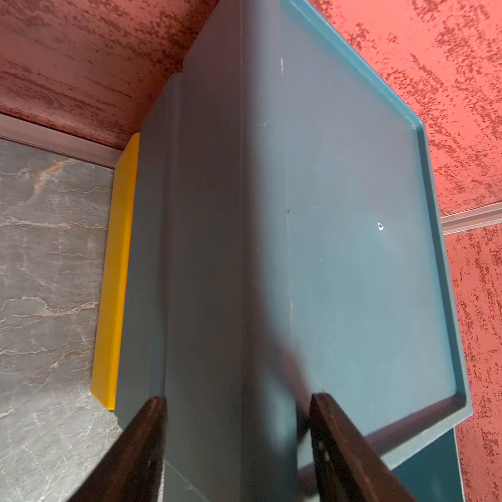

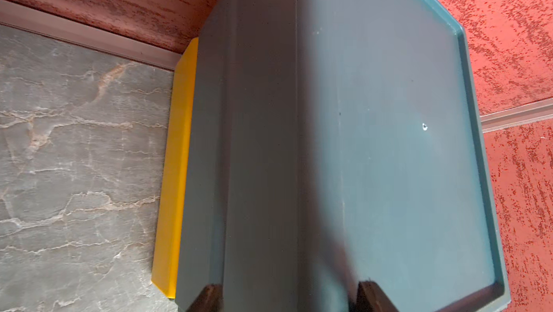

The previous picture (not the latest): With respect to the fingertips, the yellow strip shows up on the left side of the frame.
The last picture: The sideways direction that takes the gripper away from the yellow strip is right.
